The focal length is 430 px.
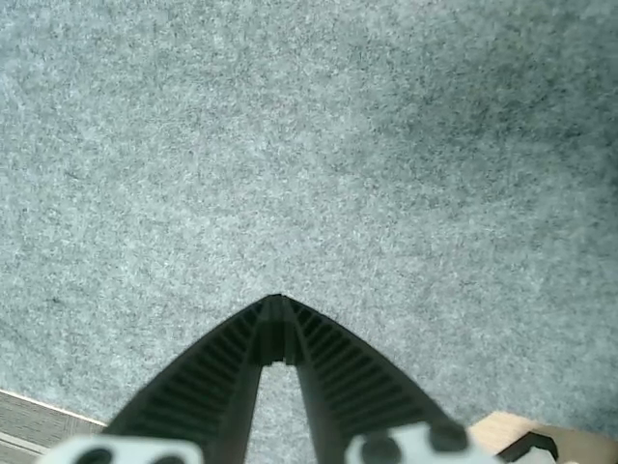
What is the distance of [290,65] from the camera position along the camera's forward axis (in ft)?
0.734

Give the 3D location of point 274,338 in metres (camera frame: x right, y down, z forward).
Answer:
(-0.009, 0.029, 0.118)

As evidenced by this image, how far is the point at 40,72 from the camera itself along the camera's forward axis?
245mm

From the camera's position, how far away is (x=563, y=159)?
214mm

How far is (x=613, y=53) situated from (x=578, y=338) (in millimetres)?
142

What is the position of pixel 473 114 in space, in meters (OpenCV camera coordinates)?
(0.082, -0.058, 0.216)

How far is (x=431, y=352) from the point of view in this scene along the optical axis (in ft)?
0.804

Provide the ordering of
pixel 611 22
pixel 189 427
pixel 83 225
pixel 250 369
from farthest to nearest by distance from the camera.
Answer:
pixel 83 225
pixel 611 22
pixel 250 369
pixel 189 427

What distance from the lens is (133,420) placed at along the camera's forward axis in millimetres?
82

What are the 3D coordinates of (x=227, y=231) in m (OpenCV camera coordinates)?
(-0.046, -0.001, 0.248)

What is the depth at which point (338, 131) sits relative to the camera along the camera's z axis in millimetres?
227

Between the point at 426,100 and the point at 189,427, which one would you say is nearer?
the point at 189,427

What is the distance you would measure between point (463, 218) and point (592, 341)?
95 mm

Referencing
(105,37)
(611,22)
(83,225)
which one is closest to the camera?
(611,22)

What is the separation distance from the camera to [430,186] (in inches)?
8.89

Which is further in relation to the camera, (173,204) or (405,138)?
(173,204)

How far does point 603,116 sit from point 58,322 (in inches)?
12.88

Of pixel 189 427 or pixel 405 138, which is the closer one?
pixel 189 427

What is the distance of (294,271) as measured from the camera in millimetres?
247

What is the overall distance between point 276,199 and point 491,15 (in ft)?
0.449

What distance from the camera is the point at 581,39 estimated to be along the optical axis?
201mm

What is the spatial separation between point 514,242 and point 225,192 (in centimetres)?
15.6

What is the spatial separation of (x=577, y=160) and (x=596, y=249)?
0.047 meters
